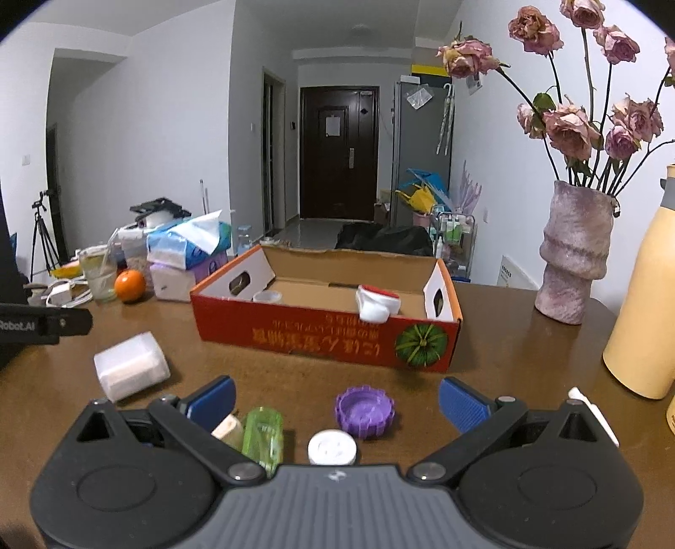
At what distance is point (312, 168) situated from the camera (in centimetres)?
450.6

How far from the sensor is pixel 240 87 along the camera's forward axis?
2.355 metres

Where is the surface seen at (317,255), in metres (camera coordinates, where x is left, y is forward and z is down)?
(0.039, 0.559, -0.088)

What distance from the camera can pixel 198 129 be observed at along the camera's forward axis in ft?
7.641

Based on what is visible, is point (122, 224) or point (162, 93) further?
point (122, 224)

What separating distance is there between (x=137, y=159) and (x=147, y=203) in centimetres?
285.5

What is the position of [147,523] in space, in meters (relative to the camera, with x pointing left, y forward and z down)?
(0.031, 0.035, 0.036)

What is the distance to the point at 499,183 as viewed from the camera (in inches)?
57.15

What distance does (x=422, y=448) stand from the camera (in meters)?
0.254

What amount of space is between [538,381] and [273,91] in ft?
14.241

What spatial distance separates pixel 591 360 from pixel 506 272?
3.540ft

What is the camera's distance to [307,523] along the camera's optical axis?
1.65 inches

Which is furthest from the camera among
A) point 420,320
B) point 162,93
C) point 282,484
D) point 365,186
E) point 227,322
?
point 365,186

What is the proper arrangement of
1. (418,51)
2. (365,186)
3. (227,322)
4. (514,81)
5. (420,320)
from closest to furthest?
(420,320) < (227,322) < (514,81) < (418,51) < (365,186)

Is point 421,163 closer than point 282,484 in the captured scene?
No

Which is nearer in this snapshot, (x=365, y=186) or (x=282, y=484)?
(x=282, y=484)

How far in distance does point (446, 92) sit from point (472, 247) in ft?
5.498

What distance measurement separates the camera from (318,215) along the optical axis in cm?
482.0

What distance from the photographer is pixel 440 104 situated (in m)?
2.412

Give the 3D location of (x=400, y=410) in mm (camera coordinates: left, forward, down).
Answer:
(-61, 298, 106)

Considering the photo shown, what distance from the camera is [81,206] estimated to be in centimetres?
273.5

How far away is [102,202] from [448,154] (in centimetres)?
375.1

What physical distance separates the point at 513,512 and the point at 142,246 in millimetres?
649
